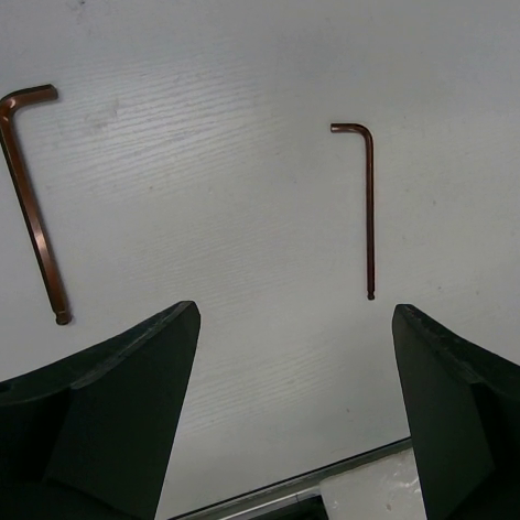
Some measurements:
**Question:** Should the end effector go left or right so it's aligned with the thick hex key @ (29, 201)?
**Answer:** Left for the thick hex key @ (29, 201).

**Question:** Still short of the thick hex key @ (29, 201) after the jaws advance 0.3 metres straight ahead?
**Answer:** no

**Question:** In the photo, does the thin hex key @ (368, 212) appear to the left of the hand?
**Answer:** no

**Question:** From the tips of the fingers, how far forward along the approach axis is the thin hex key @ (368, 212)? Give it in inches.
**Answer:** Approx. 6.9 inches.

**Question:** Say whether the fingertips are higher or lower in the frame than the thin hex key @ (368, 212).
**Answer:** The fingertips are lower in the frame.

